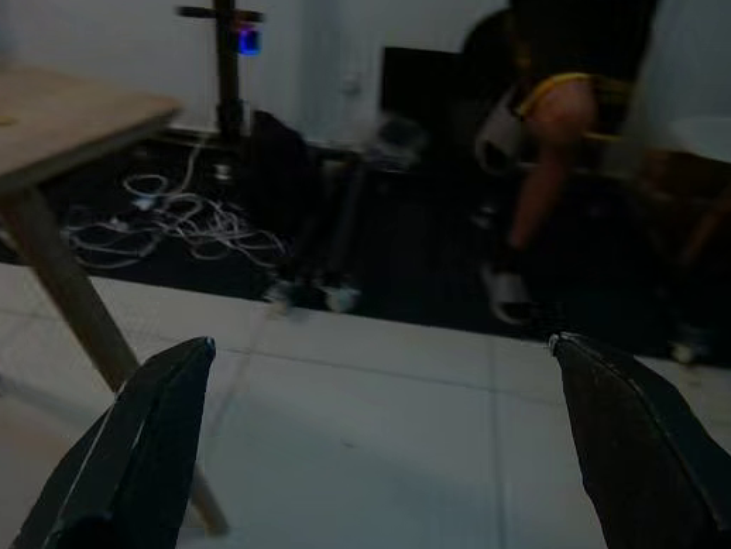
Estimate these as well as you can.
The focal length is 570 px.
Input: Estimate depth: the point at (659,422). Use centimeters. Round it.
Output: Looks like 8 cm.
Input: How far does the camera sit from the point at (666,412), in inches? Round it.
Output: That's 3 in.
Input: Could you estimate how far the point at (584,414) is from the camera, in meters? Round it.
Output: Roughly 0.10 m from the viewpoint.
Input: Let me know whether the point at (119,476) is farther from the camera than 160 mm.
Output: No
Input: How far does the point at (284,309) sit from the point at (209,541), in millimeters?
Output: Roughly 645 mm.
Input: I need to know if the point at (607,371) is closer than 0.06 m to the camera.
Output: No
